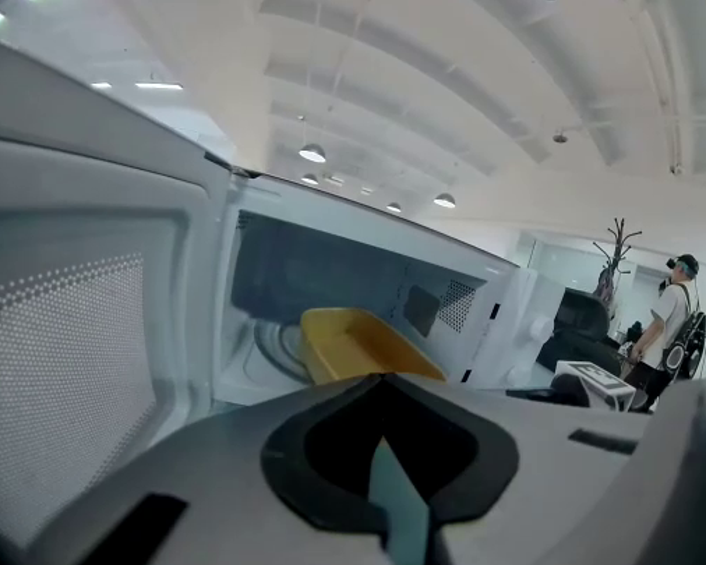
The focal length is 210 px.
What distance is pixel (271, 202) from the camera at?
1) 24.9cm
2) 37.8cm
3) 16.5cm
3
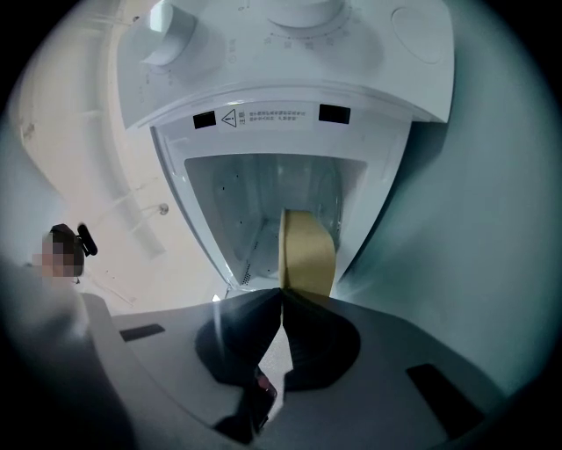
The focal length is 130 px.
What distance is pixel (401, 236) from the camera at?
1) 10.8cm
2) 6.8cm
1
